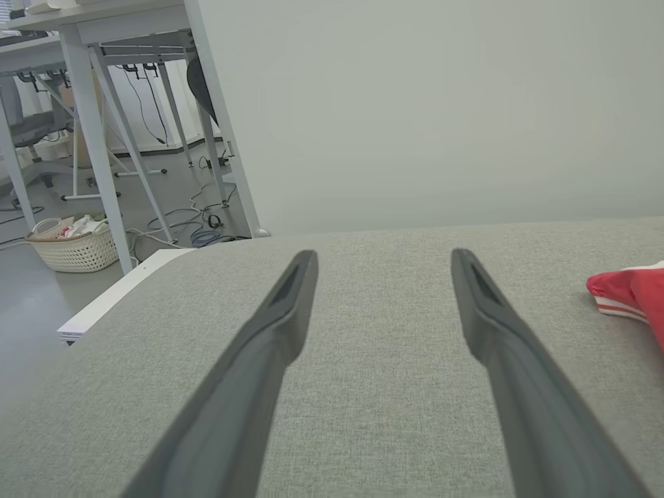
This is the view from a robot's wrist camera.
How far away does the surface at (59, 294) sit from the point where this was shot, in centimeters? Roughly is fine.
122 cm
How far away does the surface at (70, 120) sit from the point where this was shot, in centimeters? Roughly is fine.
218 cm
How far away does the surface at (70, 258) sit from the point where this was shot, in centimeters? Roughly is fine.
126 cm
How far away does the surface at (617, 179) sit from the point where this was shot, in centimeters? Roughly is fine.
56 cm
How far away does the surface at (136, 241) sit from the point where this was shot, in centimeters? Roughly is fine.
150 cm
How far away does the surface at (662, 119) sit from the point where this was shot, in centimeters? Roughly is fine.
49 cm
